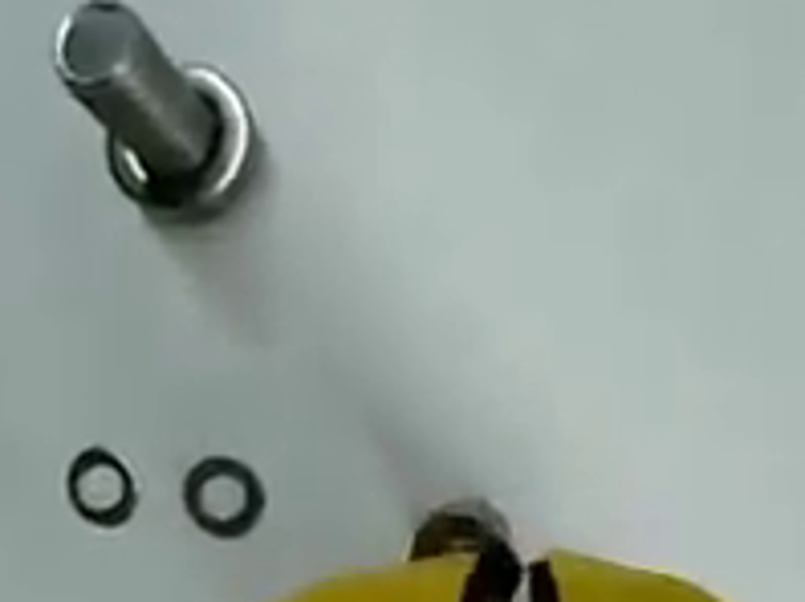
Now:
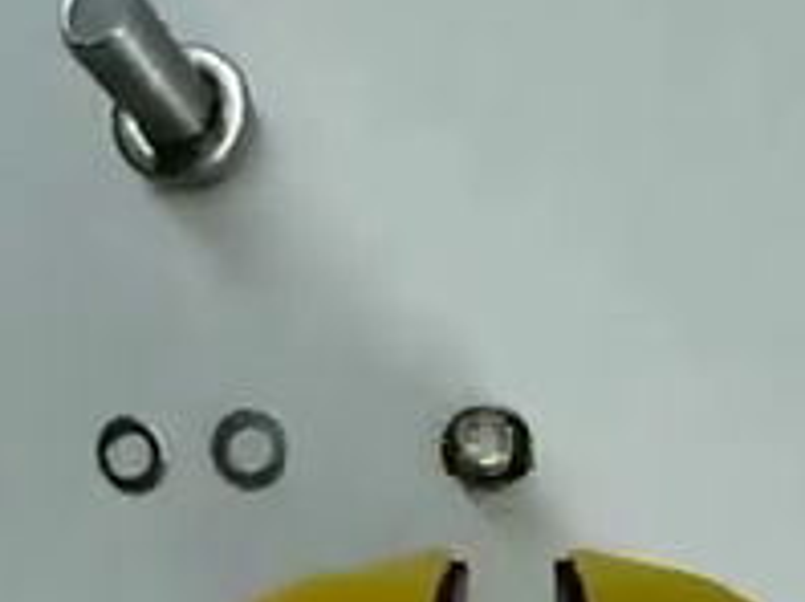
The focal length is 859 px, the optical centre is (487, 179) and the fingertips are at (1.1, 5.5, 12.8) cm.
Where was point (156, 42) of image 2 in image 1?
[157, 74]
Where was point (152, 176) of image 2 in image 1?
[146, 204]
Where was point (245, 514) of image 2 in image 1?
[216, 559]
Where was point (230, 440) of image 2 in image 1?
[203, 486]
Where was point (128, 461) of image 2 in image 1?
[98, 493]
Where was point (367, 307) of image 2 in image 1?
[361, 353]
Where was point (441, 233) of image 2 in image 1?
[444, 288]
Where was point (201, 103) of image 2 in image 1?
[202, 132]
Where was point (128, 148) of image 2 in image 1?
[122, 175]
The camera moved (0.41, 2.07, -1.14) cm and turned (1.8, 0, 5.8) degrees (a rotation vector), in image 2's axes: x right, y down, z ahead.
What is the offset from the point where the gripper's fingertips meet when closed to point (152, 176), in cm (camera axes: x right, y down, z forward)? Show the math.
Same point in image 1: (146, 204)
Lens distortion: large, but it mostly cancels out here
Corrected for the turn = (146, 204) rotated by (-1.8, 0, -5.8) degrees = (151, 265)
Parallax in y = 265 - 176 = 89 px
Pixels from centre = 265 - 179 = 86 px
Depth = (focal length · move down - pixels from centre · move ahead) / parallax = (859 · 2.07 - 86 · (-1.14)) / 89 = (1778.13 - (-98.04)) / 89 = 1876.17 / 89 = 21.1 cm
Right of the camera ≈ -8.7 cm
Down from the camera ≈ -0.1 cm
Offset = (right, down, depth) - fingertips = (-8.7, -0.1, 21.1) - (1.1, 5.5, 12.8) = (-9.8, -5.6, 8.3) cm
If I closed now, would that point be between the fingertips? no
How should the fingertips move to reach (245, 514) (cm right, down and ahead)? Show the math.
Same point in image 1: (216, 559)
Lens distortion: too large to triangulate
Depth by eye ≈ 18.7 cm
Right of the camera ≈ -5.7 cm
Down from the camera ≈ 8.0 cm
Offset = (right, down, depth) - fingertips = (-5.7, 8.0, 18.7) - (1.1, 5.5, 12.8) = (-6.8, 2.5, 5.9) cm
If I closed now, would that point be between the fingertips? no
